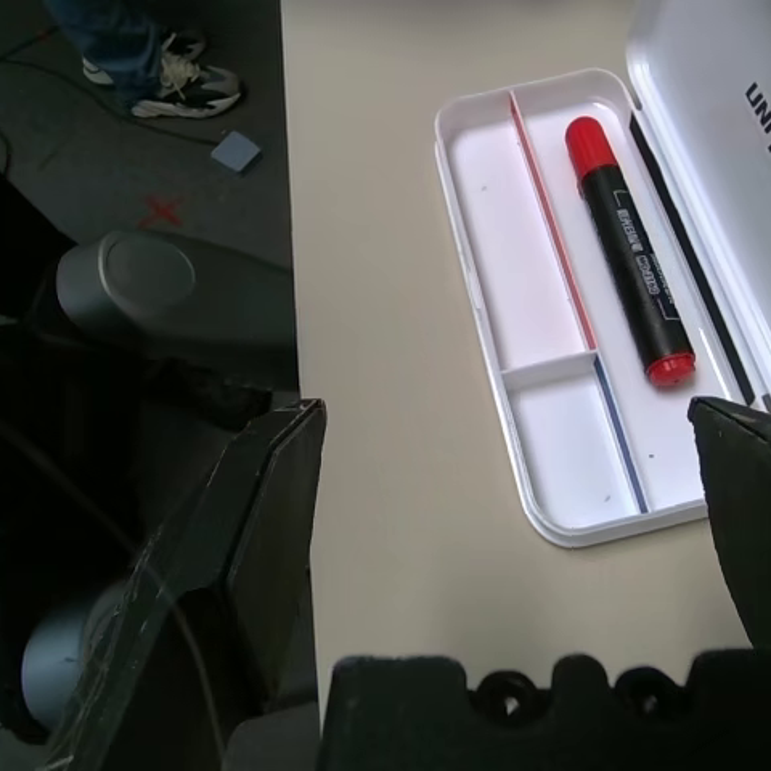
The real width of the marker @ (630,251) is roughly 1.7 cm.
The marker @ (630,251) has a depth from the camera of 24.1 cm.
